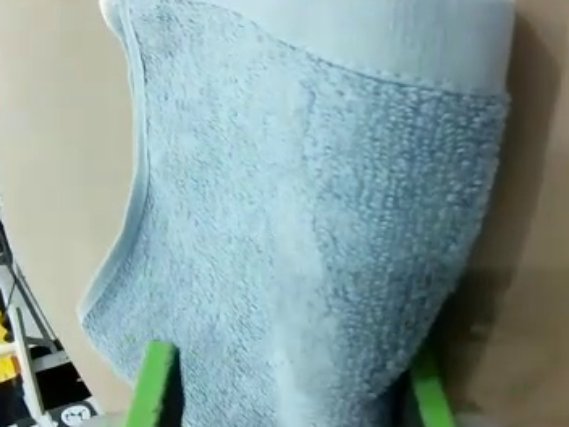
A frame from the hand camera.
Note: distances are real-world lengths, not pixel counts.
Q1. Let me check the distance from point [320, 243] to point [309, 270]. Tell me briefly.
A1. Best guess: 8 millimeters.

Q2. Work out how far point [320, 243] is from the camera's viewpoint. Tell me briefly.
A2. Maybe 121 millimeters.

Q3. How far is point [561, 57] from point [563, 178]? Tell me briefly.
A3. roughly 24 millimeters

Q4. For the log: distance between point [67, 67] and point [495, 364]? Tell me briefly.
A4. They're about 323 millimeters apart.

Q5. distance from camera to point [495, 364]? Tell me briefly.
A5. 130 millimeters.

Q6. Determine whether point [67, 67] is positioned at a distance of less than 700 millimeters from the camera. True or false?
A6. True.

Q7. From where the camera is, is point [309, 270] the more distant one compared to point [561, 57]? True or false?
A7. True.

